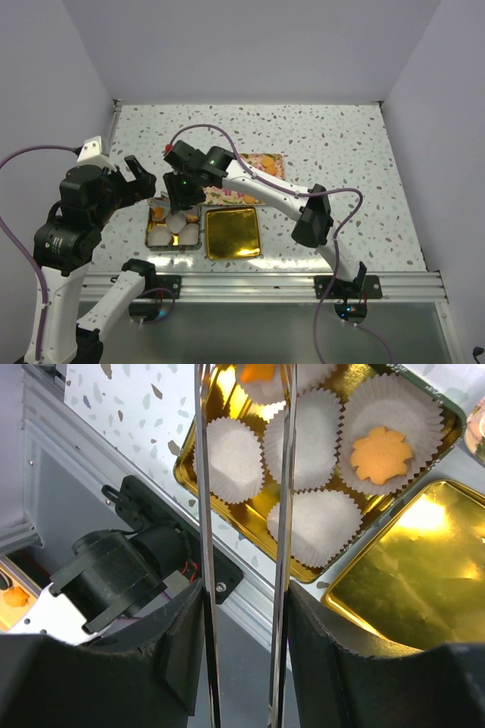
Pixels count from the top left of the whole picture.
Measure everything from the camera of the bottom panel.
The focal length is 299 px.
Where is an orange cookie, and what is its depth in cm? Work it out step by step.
Location: (380, 453)
Edge pixels: (368, 433), (393, 478)
Size in the image = √((393 - 368)² + (478 - 433)²) = 51 px
Physical size ≈ 3.9 cm
Distance = focal length × physical size / size in the image = 299 × 3.9 / 51 = 22.9 cm
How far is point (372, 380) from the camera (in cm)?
19.9
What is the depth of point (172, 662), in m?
0.08
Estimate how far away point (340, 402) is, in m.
0.22
